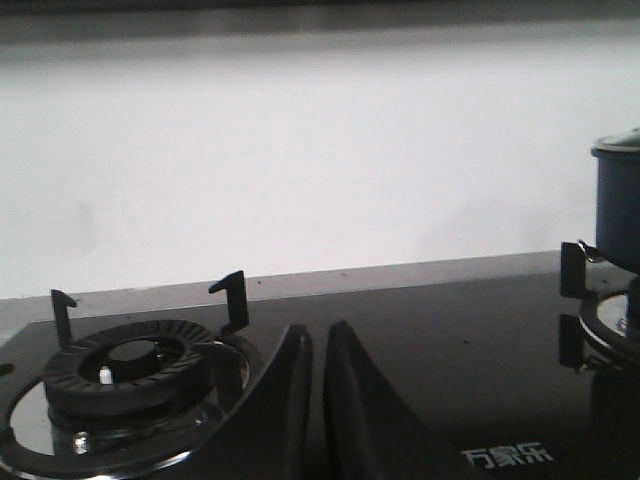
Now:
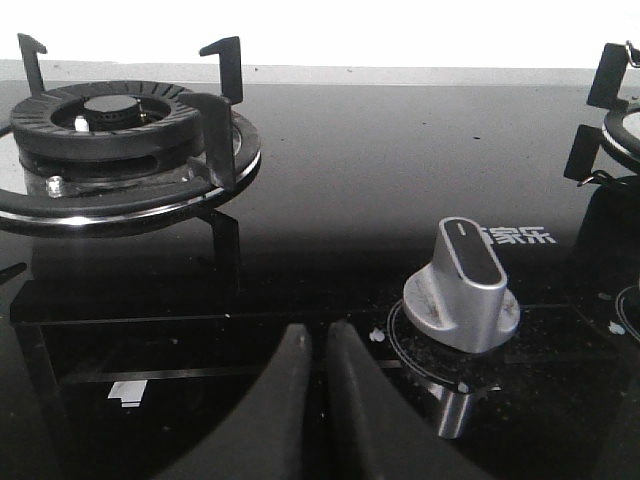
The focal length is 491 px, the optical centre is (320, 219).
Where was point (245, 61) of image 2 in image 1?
[250, 276]
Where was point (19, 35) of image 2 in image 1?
[52, 291]
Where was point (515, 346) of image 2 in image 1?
out of view
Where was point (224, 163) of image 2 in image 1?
[234, 401]
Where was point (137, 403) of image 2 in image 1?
out of view
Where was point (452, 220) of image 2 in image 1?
hidden
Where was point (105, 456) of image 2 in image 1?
out of view
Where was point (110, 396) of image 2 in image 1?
out of view
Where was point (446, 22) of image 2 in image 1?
[424, 226]
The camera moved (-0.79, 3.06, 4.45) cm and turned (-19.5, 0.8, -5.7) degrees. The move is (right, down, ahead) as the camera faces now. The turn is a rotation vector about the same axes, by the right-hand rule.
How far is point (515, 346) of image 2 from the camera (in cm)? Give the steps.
In image 1: out of view, so can't triangulate
Estimated depth ≈ 19.4 cm
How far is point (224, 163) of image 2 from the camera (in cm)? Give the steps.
In image 1: (234, 401)
Lens distortion: small
Corrected for the turn = (234, 401) rotated by (19.5, -0.8, 5.7) degrees = (224, 218)
Shift in y = 218 − 163 = 55 px
Pixels from centre = 218 − 219 = -1 px
Depth = (focal length × move down − pixels from centre × move ahead) ÷ shift = (491 × 3.06 − (-1) × 4.45) ÷ 55 = (1502.46 − (-4.45)) ÷ 55 = 1506.91 ÷ 55 = 27.4 cm
